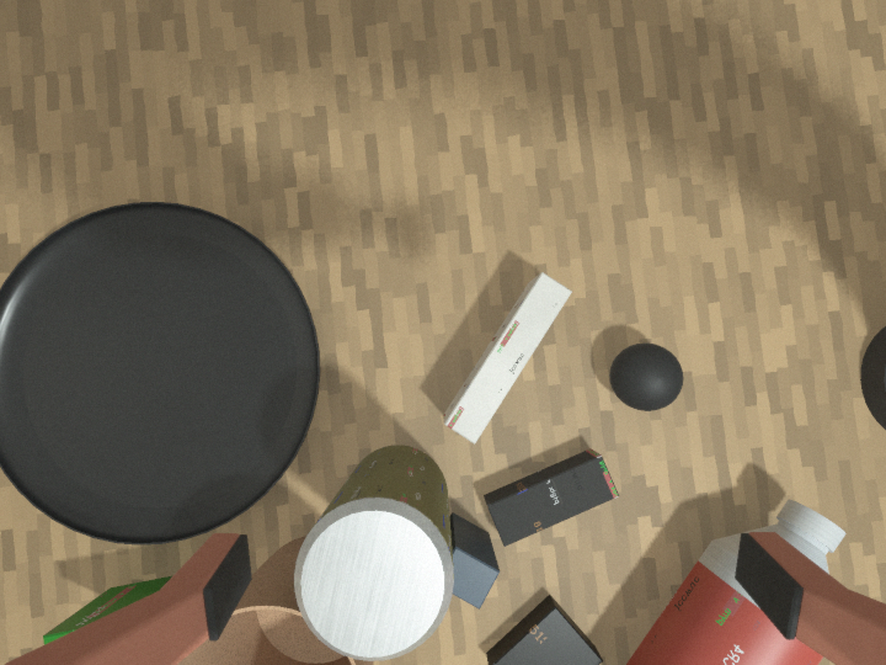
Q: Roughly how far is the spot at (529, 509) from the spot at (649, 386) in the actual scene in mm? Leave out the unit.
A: 104
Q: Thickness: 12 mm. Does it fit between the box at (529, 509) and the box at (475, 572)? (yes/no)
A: no
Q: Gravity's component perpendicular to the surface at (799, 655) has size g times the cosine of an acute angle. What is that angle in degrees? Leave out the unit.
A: 7
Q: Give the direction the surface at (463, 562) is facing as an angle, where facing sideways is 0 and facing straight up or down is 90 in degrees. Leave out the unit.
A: 89
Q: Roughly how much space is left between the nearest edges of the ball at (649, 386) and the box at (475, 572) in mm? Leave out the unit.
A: 121
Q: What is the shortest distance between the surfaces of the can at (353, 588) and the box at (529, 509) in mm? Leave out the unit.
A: 24
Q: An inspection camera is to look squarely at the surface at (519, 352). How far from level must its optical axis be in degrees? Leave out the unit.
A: 90
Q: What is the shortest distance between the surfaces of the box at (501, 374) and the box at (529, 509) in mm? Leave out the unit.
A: 41
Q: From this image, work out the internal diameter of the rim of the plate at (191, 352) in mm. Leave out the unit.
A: 216
